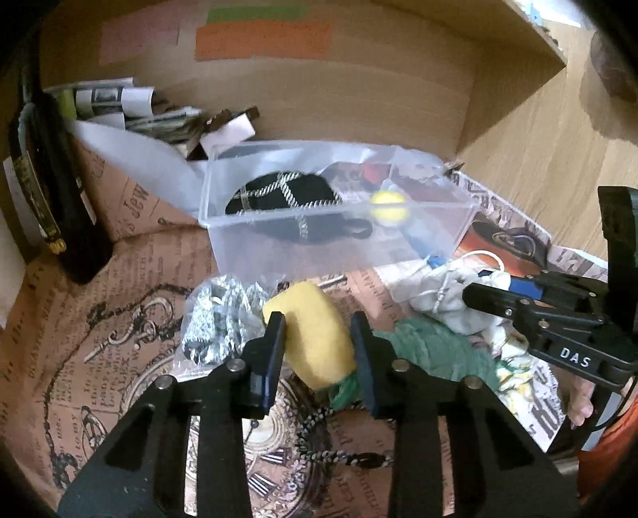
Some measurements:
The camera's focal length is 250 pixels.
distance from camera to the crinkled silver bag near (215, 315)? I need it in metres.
approx. 0.137 m
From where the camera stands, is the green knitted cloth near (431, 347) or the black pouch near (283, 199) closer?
the green knitted cloth
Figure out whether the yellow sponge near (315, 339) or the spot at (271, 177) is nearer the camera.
the yellow sponge near (315, 339)
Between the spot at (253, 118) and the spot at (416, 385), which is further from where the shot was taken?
the spot at (253, 118)
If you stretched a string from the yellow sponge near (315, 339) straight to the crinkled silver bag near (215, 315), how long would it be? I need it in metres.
approx. 0.065 m
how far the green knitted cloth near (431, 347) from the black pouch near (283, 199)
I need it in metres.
approx. 0.196 m
